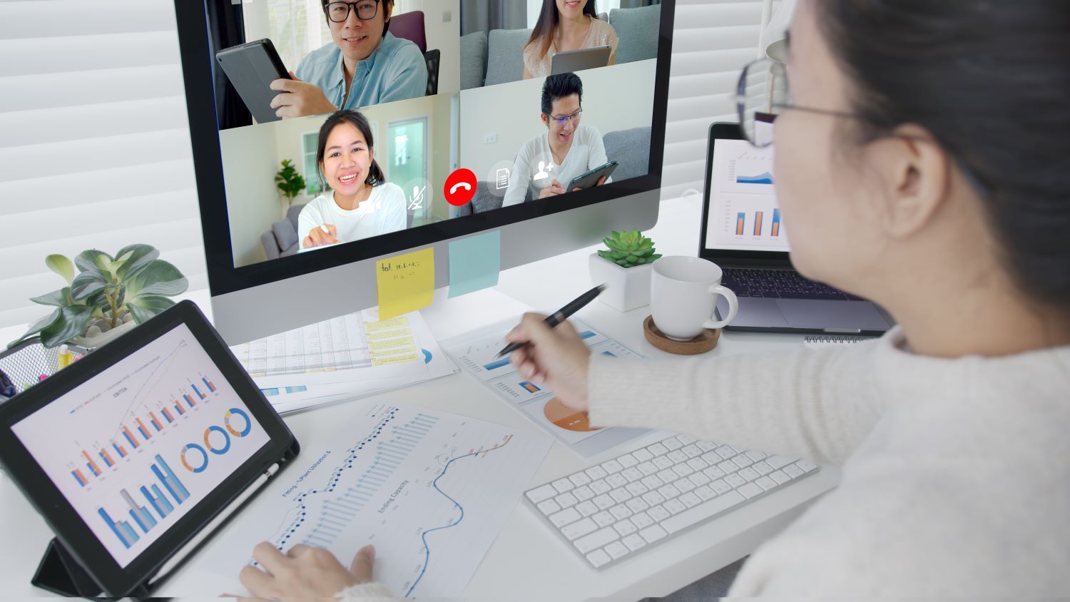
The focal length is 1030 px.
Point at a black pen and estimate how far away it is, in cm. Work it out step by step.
Position in the image: (560, 315)
Edge pixels: (496, 357), (605, 286)
Size in the image = sqrt((605 - 496)^2 + (357 - 286)^2) = 130 px
True size ≈ 12.5 cm
Depth = focal length * true size / size in the image = 1030 * 12.5 / 130 = 99.0 cm
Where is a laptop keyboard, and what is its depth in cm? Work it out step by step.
Position in the image: (779, 286)
Edge pixels: (722, 278), (864, 299)
Size in the image = sqrt((864 - 722)^2 + (299 - 278)^2) = 144 px
True size ≈ 16.3 cm
Depth = focal length * true size / size in the image = 1030 * 16.3 / 144 = 116.6 cm
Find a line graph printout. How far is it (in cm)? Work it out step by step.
Position in the image: (400, 496)
Edge pixels: (211, 551), (541, 461)
Size in the image = sqrt((541 - 211)^2 + (551 - 461)^2) = 342 px
True size ≈ 27.6 cm
Depth = focal length * true size / size in the image = 1030 * 27.6 / 342 = 83.1 cm
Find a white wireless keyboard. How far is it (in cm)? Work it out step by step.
Position in the image: (657, 495)
Edge pixels: (548, 521), (813, 463)
Size in the image = sqrt((813 - 548)^2 + (521 - 463)^2) = 271 px
True size ≈ 21.9 cm
Depth = focal length * true size / size in the image = 1030 * 21.9 / 271 = 83.2 cm
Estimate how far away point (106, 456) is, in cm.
76.0
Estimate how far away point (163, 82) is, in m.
1.341
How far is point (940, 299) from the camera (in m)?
0.668
